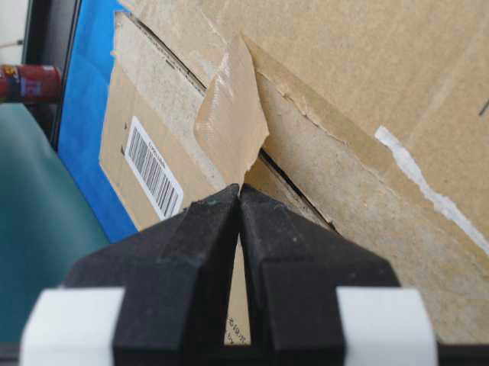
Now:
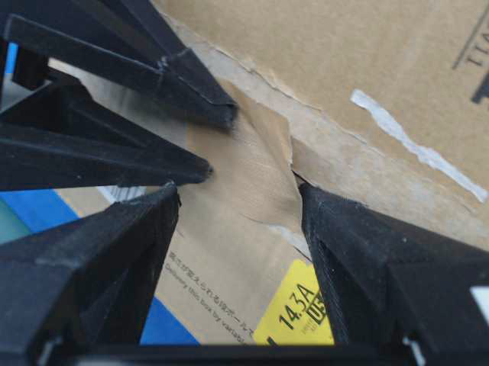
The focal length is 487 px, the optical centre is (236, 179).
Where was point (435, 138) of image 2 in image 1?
[453, 186]
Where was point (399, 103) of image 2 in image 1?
[421, 144]
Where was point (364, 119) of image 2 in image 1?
[384, 157]
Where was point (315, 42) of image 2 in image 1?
[348, 73]
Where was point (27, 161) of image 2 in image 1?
moved
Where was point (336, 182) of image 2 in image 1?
[349, 220]
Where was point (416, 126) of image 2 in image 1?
[435, 172]
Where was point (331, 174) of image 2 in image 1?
[346, 211]
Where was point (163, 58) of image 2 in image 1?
moved
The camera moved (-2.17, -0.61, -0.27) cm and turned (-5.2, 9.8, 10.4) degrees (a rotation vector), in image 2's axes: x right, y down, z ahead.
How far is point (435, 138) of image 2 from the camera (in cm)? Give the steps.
Same point in image 1: (453, 186)
Lens distortion: small
Without the rotation = (453, 186) rotated by (5.2, -9.8, -10.4) degrees = (355, 113)
Disparity in x = 355 - 435 = -80 px
Pixels from centre = 355 - 236 = 119 px
Depth = (focal length · move right - pixels from centre · move ahead) / disparity = (487 · (-2.17) - 119 · (-0.27)) / (-80) = (-1056.79 - (-32.13)) / (-80) = -1024.66 / (-80) = 12.8 cm
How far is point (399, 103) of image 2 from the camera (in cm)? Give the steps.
Same point in image 1: (421, 144)
Lens distortion: small
Without the rotation = (421, 144) rotated by (5.2, -9.8, -10.4) degrees = (320, 77)
Disparity in x = 320 - 399 = -79 px
Pixels from centre = 320 - 236 = 84 px
Depth = (focal length · move right - pixels from centre · move ahead) / disparity = (487 · (-2.17) - 84 · (-0.27)) / (-79) = (-1056.79 - (-22.68)) / (-79) = -1034.11 / (-79) = 13.1 cm
